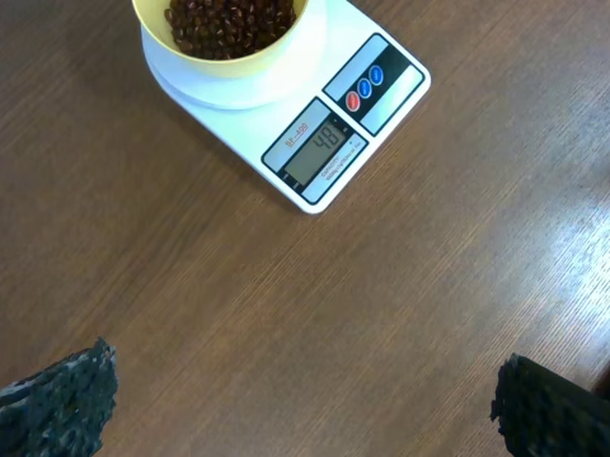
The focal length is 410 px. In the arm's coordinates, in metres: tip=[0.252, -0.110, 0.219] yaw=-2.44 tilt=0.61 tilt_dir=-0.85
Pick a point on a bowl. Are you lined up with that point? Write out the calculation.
Bowl: at (240, 67)
Where the gripper would land if it went straight down: (316, 317)
Gap right in the picture ≈ -0.050 m
Gap up in the picture ≈ 0.167 m
Picture right, in the arm's axes = (cos(yaw), sin(yaw)) = (cos(-2.44), sin(-2.44)) = (-0.764, -0.645)
Picture up, in the arm's axes = (-sin(yaw), cos(yaw)) = (0.645, -0.764)
Move = gap right × picture right + gap up × picture up = -0.050 × (-0.764, -0.645) + 0.167 × (0.645, -0.764) = (0.146, -0.095) m
New position = tip + move = (0.252, -0.110) + (0.146, -0.095) = (0.398, -0.205) m
Length of the move = √(0.146² + (-0.095)²) = 0.174 m
Lined up (within 0.02 m)? 0.174 ≥ 0.02, so no
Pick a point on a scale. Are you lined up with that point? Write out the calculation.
Scale: at (305, 118)
Where the gripper would land if it went straight down: (316, 317)
Gap right in the picture ≈ -0.008 m
Gap up in the picture ≈ 0.152 m
Picture right, in the arm's axes = (cos(yaw), sin(yaw)) = (cos(-2.44), sin(-2.44)) = (-0.764, -0.645)
Picture up, in the arm's axes = (-sin(yaw), cos(yaw)) = (0.645, -0.764)
Move = gap right × picture right + gap up × picture up = -0.008 × (-0.764, -0.645) + 0.152 × (0.645, -0.764) = (0.104, -0.111) m
New position = tip + move = (0.252, -0.110) + (0.104, -0.111) = (0.356, -0.221) m
Length of the move = √(0.104² + (-0.111)²) = 0.152 m
Lined up (within 0.02 m)? 0.152 ≥ 0.02, so no
